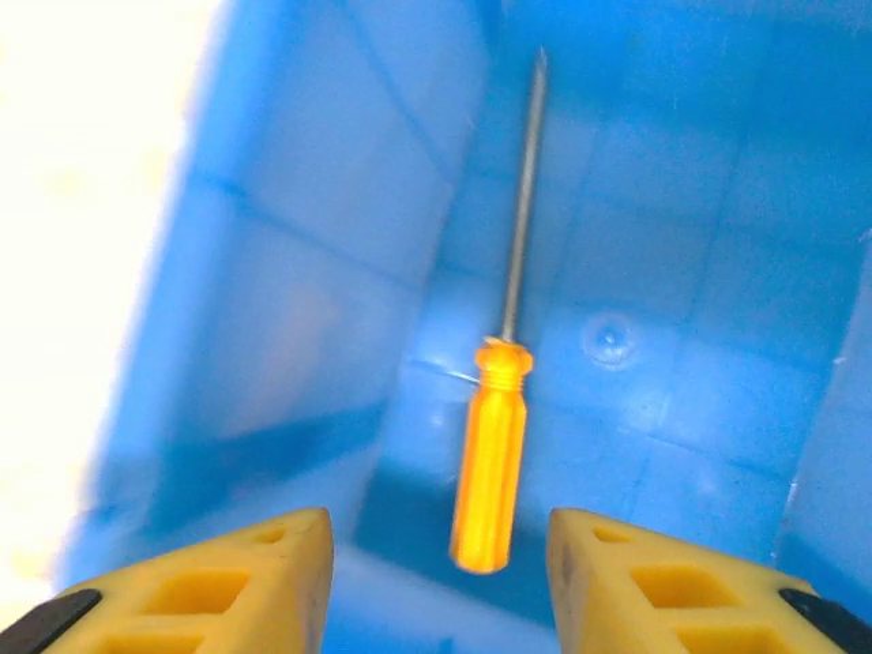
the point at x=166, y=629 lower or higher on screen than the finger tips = lower
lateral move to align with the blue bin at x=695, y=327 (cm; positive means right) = 8
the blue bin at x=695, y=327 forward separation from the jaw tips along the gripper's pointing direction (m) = 0.08
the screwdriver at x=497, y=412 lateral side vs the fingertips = right
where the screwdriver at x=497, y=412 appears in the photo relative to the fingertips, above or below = above
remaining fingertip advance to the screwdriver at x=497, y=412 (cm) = 6
